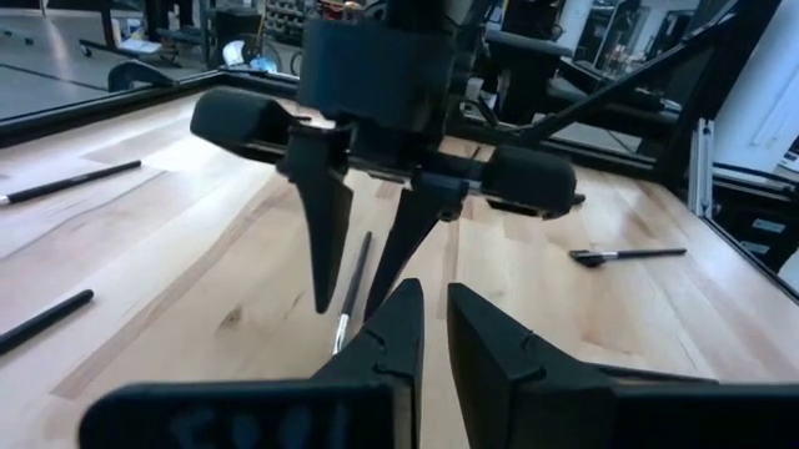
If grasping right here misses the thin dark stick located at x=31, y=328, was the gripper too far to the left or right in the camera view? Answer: right
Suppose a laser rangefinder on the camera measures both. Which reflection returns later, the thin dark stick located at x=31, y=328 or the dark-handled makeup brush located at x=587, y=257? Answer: the dark-handled makeup brush
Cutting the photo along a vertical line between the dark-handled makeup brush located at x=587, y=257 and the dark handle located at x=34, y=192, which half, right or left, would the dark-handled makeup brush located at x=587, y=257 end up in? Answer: right
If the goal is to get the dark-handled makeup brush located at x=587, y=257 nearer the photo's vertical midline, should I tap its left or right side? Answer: right
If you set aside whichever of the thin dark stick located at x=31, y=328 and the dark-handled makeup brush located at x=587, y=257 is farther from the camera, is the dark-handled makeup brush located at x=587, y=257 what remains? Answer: no
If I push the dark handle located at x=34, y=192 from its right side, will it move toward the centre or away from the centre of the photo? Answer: away from the centre
